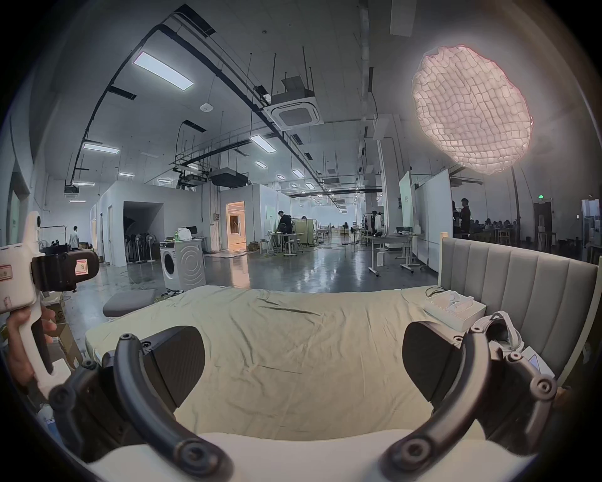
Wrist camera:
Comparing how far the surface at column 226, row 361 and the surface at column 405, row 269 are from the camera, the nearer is the surface at column 226, row 361.
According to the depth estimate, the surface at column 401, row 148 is 5.2m from the camera.
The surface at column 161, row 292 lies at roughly 2.4m from the camera.
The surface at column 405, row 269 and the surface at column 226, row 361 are 3.8m apart.
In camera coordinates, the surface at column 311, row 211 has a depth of 7.7m.
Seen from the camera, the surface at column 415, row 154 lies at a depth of 5.6m.
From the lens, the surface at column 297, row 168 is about 7.5m away.
